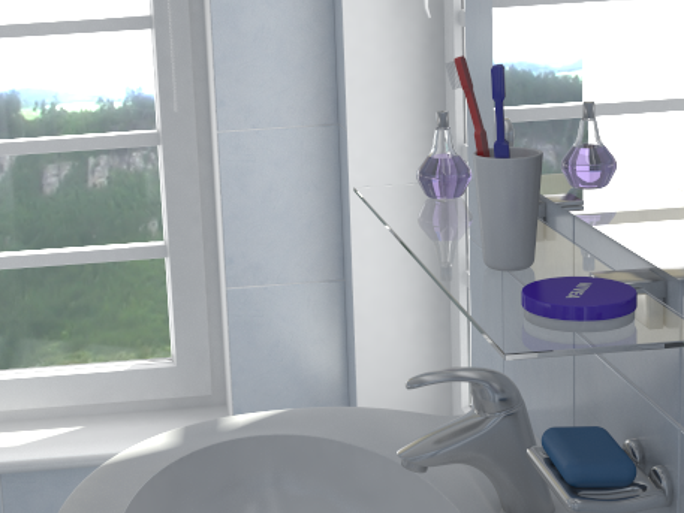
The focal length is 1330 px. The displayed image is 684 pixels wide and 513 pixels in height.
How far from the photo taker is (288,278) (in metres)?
2.80

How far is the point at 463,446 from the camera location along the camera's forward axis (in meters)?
1.26

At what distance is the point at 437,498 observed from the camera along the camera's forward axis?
137 centimetres

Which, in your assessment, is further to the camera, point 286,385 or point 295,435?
point 286,385

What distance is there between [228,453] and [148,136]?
1.48m

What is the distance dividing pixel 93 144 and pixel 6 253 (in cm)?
31

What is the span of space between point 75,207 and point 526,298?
203 cm

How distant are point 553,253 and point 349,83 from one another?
147 cm

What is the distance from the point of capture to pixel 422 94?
8.70 feet

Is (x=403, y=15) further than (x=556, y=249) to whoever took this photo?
Yes

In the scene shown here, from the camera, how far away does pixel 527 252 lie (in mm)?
1140

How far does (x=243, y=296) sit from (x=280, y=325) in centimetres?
10

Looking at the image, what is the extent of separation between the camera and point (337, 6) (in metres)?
2.64

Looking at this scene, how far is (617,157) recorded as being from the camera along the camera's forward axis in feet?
3.80

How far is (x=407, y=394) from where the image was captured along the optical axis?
2.80 metres

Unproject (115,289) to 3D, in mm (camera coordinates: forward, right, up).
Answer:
(2954, -508, -74)

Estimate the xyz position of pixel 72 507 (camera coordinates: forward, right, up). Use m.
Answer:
(1.33, -0.27, -0.25)

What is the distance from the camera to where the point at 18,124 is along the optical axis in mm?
2834

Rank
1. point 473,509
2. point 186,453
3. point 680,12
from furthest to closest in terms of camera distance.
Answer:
point 186,453, point 473,509, point 680,12

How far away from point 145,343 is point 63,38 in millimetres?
712

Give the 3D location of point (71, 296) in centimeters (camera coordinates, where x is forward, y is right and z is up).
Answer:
(294, -61, -9)

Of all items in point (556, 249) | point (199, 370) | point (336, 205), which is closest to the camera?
point (556, 249)

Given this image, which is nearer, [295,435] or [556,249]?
[556,249]
